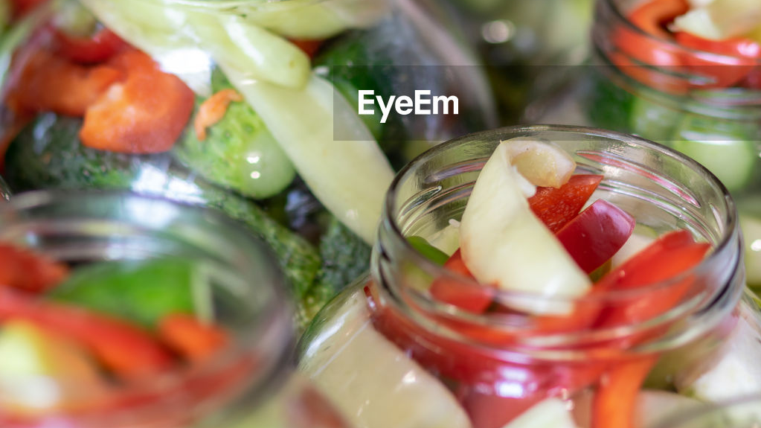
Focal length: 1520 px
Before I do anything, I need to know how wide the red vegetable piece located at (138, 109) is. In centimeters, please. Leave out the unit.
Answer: 3
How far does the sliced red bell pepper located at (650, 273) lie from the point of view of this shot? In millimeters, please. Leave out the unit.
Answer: 333
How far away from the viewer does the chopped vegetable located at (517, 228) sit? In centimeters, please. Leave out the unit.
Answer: 33
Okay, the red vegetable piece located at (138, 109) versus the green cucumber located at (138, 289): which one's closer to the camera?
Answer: green cucumber
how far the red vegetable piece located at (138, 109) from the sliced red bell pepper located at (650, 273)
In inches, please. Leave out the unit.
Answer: 6
